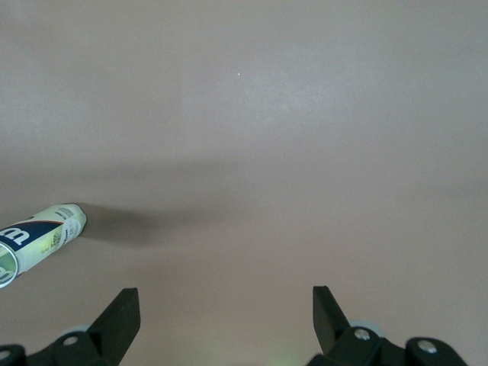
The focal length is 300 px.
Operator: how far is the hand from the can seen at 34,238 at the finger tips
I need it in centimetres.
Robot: The gap is 43.5 cm.
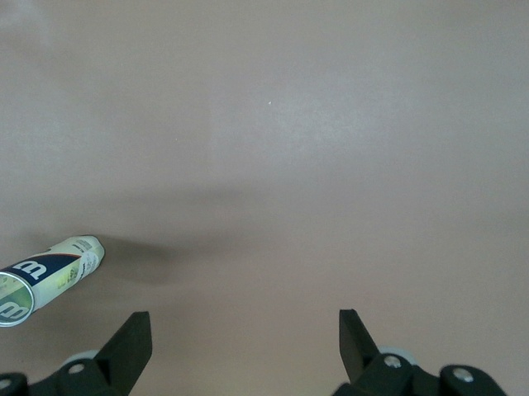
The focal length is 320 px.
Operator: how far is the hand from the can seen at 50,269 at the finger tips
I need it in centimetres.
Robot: The gap is 43.8 cm.
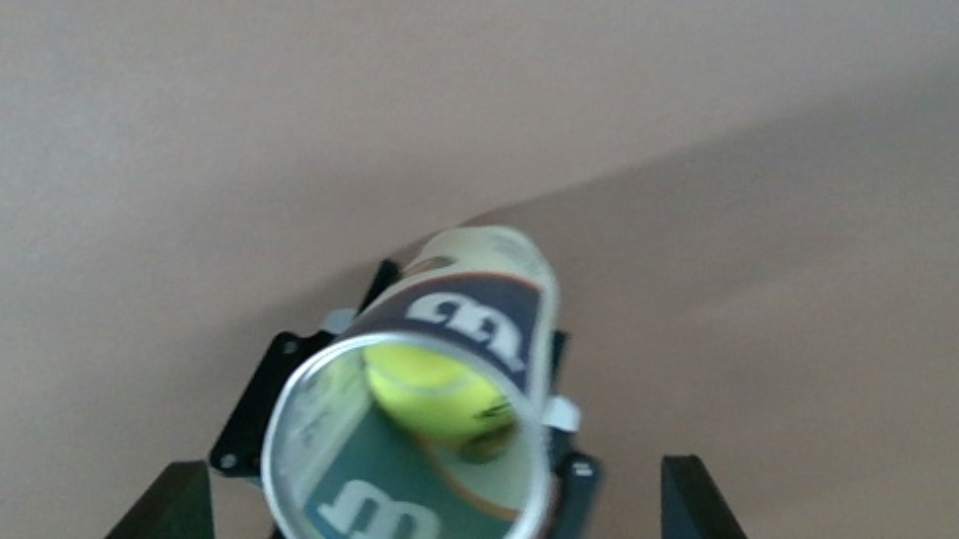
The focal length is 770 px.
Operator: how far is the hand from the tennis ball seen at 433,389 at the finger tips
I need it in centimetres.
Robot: The gap is 9.3 cm.
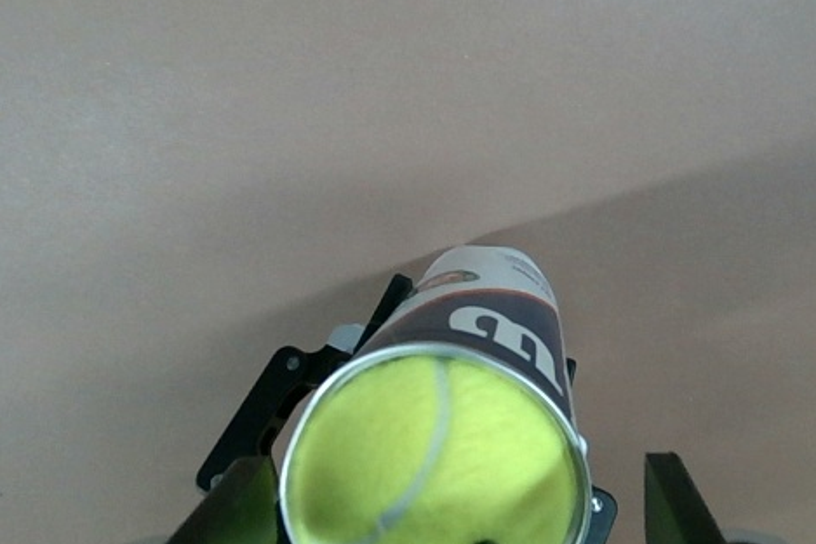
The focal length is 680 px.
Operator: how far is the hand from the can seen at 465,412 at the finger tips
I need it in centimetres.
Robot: The gap is 2.4 cm.
